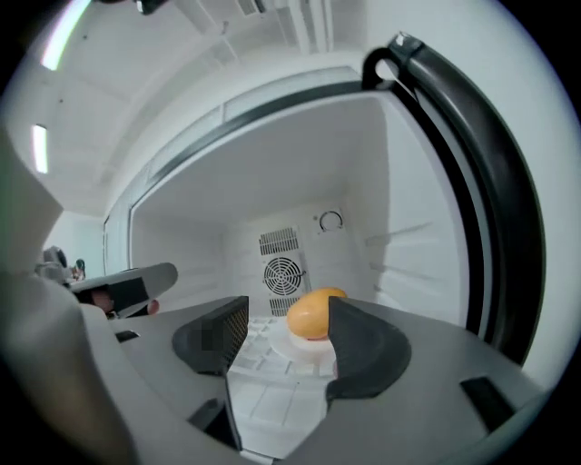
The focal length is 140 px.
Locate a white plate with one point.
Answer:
[303, 351]

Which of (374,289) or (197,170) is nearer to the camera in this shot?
(197,170)

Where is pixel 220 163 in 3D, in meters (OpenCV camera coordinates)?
(-0.075, -0.071, 0.129)

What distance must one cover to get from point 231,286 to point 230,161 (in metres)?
0.30

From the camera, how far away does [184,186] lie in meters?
0.15

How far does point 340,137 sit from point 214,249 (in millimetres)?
347

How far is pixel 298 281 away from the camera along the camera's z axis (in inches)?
10.87

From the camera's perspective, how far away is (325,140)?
0.12 metres

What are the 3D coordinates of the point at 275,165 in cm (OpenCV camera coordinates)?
(-1.7, -7.5, 15.1)

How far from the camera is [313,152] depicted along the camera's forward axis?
13.6 cm

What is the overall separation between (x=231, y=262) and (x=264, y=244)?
10.1 centimetres

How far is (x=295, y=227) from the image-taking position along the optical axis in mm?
293

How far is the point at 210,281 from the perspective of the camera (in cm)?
28.6

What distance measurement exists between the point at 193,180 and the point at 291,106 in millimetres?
137

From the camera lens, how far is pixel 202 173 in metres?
0.14

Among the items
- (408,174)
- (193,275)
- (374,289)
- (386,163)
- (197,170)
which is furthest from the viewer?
(193,275)

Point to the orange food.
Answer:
(311,314)

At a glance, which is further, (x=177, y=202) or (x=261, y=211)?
(x=261, y=211)

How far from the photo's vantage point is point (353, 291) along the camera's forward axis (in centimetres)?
24.4
